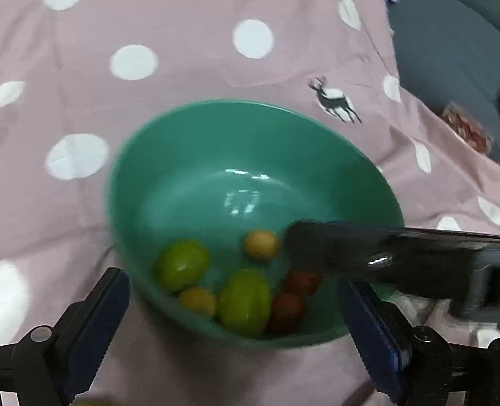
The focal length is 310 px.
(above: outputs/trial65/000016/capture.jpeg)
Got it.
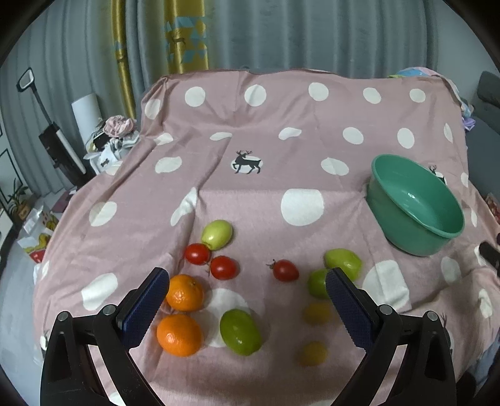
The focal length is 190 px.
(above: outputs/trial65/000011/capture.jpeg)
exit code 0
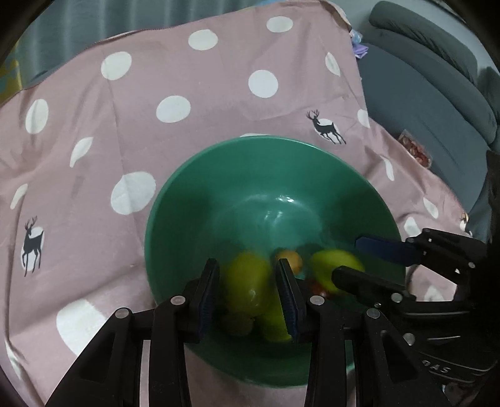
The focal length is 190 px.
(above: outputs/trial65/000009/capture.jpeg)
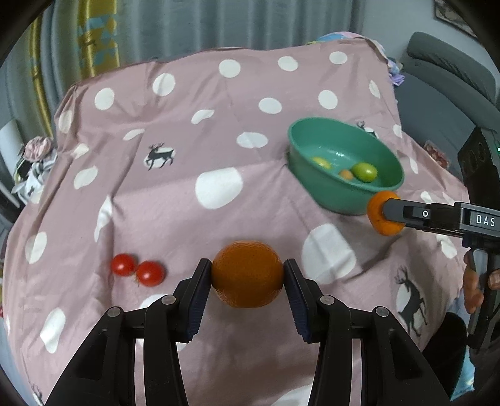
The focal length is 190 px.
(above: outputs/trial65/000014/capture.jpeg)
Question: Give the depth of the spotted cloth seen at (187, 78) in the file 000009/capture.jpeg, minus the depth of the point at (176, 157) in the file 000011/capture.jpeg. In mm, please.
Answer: -126 mm

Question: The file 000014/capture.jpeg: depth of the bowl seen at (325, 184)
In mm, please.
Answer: about 233 mm

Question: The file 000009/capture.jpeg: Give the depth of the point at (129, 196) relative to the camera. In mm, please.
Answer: about 213 mm

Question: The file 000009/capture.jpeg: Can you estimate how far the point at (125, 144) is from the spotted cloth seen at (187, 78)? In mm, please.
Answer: about 190 mm

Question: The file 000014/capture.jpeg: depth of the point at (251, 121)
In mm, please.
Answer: about 452 mm

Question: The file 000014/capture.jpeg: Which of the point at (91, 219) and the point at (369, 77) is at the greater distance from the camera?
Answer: the point at (369, 77)

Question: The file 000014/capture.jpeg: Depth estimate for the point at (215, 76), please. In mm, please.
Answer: about 461 mm

